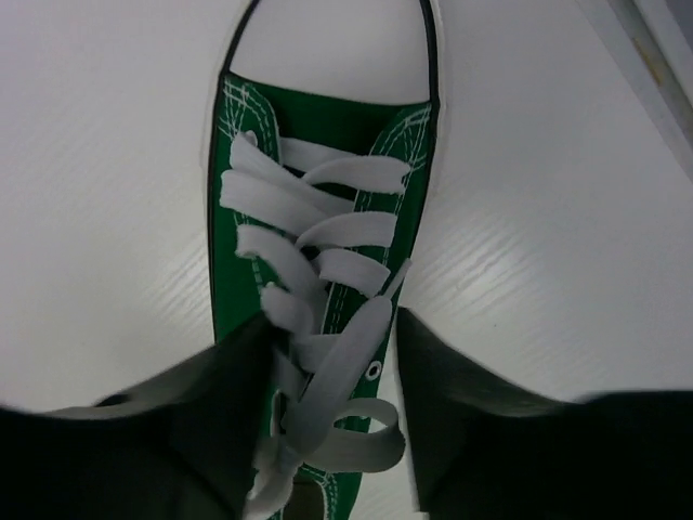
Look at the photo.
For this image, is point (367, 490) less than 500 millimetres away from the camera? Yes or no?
yes
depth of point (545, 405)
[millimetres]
The depth is 64 millimetres.
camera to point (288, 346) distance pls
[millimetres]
Around 127 millimetres.
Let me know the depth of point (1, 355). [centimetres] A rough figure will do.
Somewhere near 21 centimetres.
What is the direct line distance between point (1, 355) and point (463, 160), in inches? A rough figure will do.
Roughly 10 inches.
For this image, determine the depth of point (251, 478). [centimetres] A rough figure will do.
It's 11 centimetres away.
